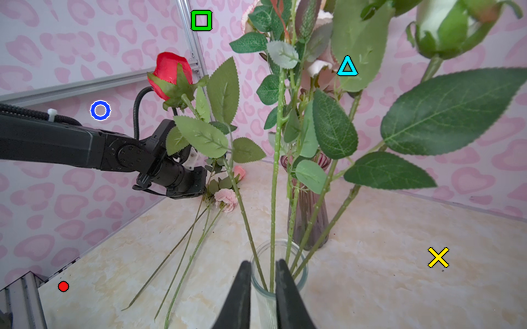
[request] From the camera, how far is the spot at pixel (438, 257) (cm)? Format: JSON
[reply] {"estimate_cm": 37.6}
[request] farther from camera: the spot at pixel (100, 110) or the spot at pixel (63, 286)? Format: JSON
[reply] {"estimate": "spot at pixel (100, 110)"}
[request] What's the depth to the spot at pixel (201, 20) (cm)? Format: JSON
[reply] {"estimate_cm": 70.1}
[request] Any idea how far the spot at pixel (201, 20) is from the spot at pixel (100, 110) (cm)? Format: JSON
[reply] {"estimate_cm": 46.6}
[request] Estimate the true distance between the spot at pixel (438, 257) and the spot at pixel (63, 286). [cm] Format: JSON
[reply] {"estimate_cm": 86.5}
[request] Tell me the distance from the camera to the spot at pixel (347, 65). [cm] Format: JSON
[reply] {"estimate_cm": 13.1}
